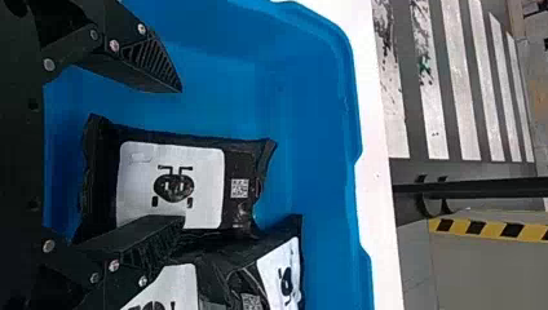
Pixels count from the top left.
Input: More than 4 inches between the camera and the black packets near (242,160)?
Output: Yes.
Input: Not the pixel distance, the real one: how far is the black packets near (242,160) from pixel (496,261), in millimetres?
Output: The segment joining the black packets near (242,160) and pixel (496,261) has a length of 2172 millimetres.
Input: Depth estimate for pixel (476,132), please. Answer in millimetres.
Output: Pixel (476,132) sits 3082 millimetres from the camera.
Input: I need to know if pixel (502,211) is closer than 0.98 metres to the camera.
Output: No.
